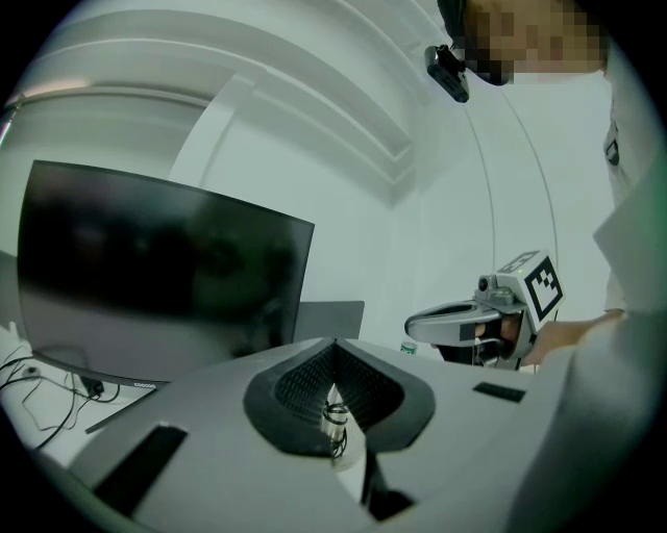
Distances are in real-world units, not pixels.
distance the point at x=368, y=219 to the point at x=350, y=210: 12.6 cm
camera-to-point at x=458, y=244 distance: 66.3 cm
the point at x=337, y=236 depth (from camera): 65.0 cm
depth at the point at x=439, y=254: 72.5 cm
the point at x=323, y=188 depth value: 59.2 cm
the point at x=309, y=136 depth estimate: 52.8 cm
